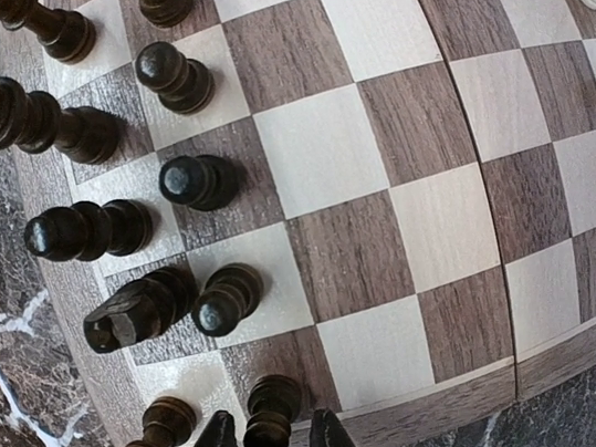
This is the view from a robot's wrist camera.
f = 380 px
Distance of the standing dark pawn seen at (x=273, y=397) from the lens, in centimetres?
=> Roughly 9.5 centimetres.
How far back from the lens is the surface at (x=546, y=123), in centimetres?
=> 9.8 centimetres or so.
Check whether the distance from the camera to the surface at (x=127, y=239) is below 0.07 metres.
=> no
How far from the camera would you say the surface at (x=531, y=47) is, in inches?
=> The depth is 3.8 inches.
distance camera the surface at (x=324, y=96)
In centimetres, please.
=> Roughly 10.0 centimetres from the viewpoint.
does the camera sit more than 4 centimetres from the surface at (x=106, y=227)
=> yes
